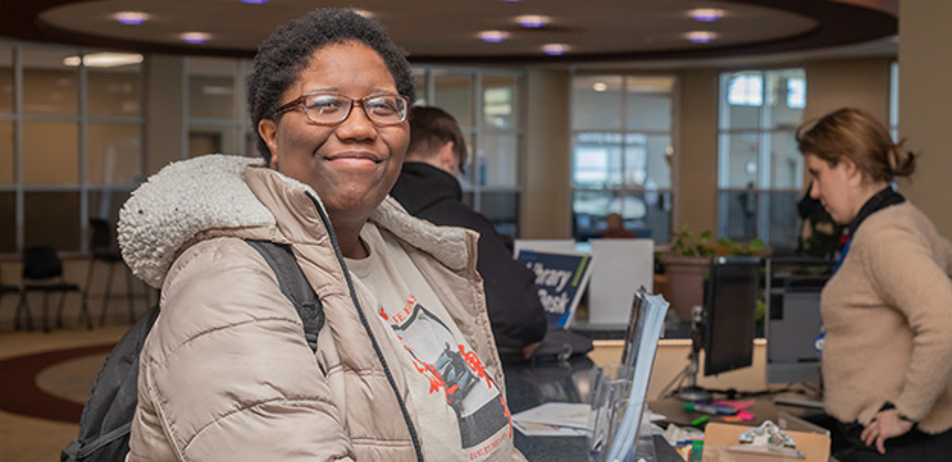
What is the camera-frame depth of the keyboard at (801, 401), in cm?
373.8
